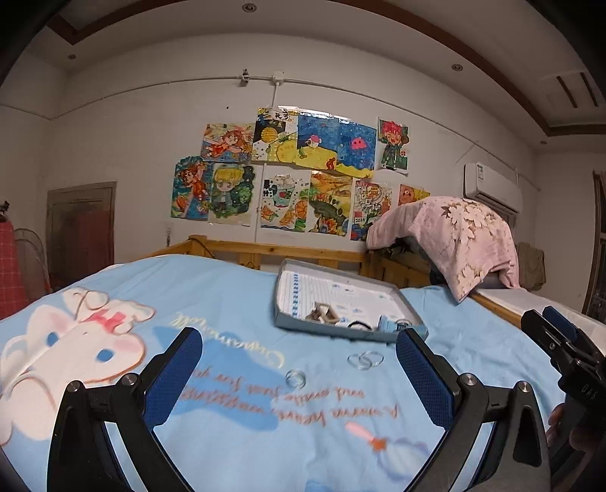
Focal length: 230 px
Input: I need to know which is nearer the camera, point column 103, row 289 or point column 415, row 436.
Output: point column 415, row 436
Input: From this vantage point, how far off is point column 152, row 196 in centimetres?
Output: 120.6
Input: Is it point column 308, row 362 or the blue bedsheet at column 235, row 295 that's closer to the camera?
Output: point column 308, row 362
